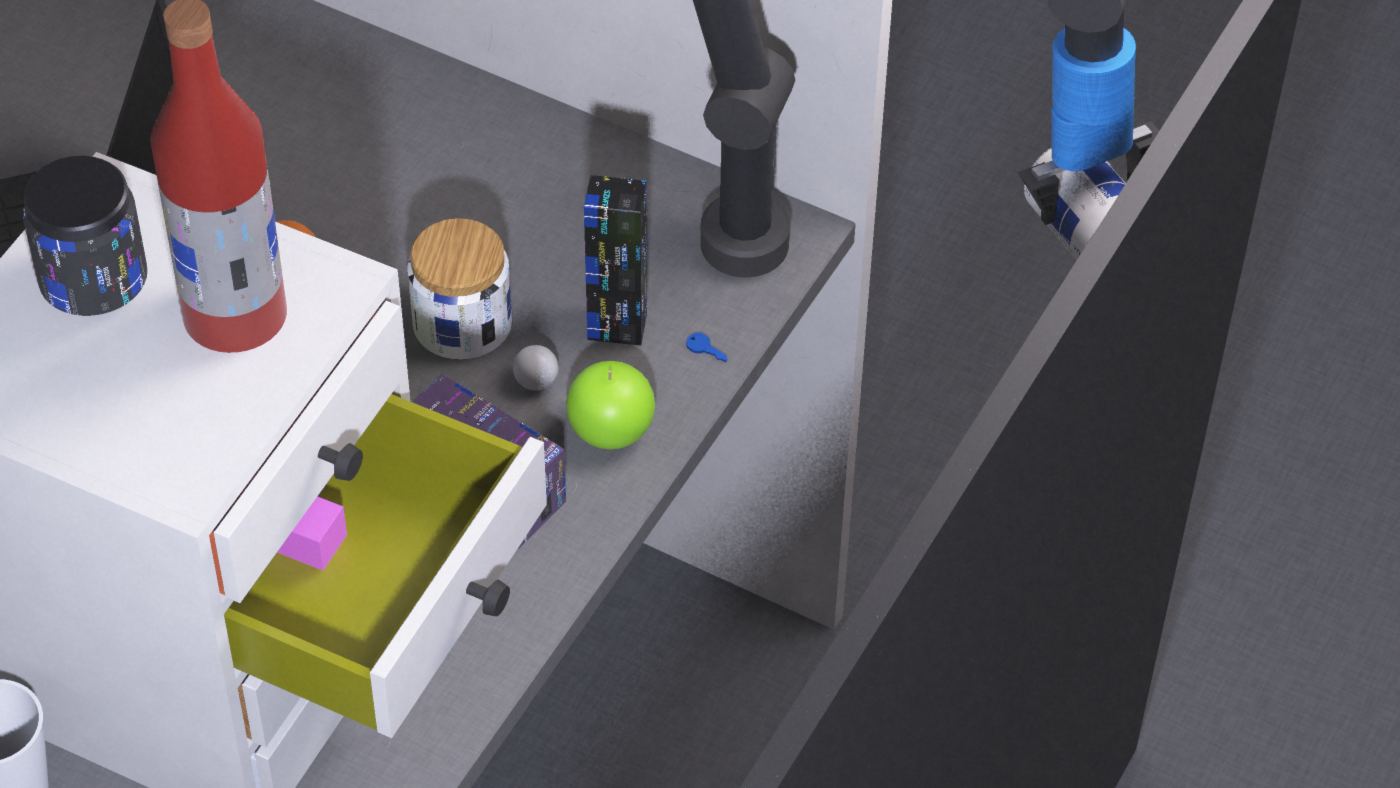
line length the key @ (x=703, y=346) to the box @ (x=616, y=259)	0.13 m
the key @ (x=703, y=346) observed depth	2.76 m
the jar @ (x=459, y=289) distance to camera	2.68 m
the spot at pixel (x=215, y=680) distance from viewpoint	2.29 m
